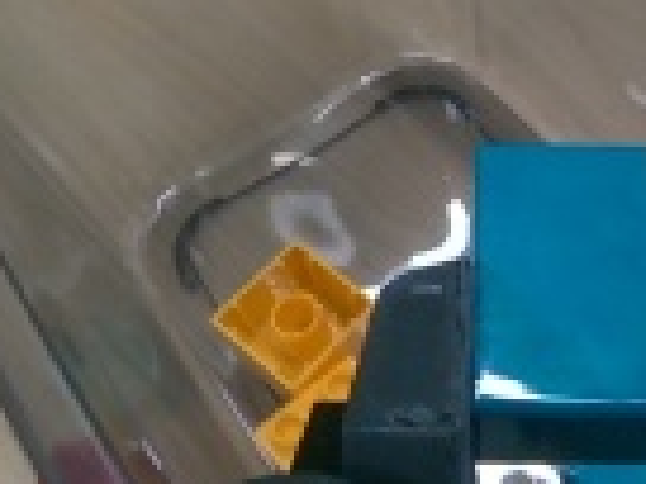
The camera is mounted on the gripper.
I need to know if the teal brick located at 572,306 is closer than 6.7 in to the camera. Write 1 for yes and 0 for no. 1
What depth would a depth sensor at the camera report for the point at 16,87 (inches)? Roughly is fine. 11 in
From the camera's point of view, is the point at 102,457 more than 4 in away? Write 1 for yes and 0 for no. 1
